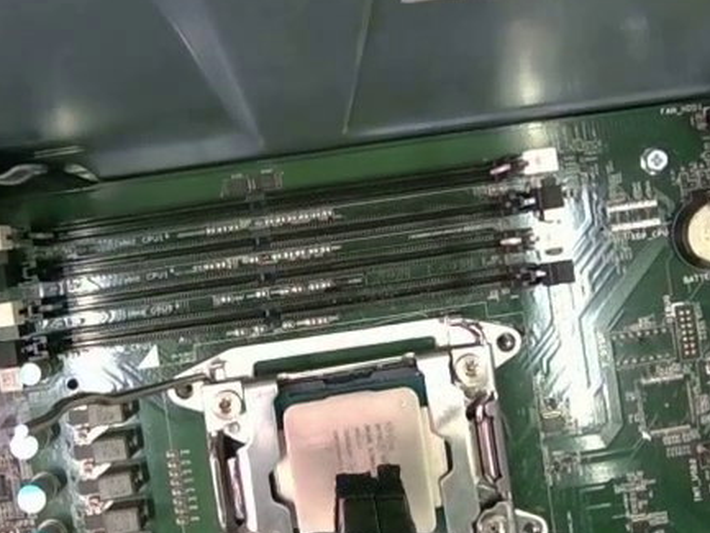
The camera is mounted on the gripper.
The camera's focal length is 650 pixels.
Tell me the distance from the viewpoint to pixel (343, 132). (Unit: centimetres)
17.2 centimetres
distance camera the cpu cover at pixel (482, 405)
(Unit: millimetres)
187 millimetres
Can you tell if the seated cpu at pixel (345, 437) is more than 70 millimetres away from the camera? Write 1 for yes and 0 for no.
1
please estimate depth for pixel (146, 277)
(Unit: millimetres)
185 millimetres
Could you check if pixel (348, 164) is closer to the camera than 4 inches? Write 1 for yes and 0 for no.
0
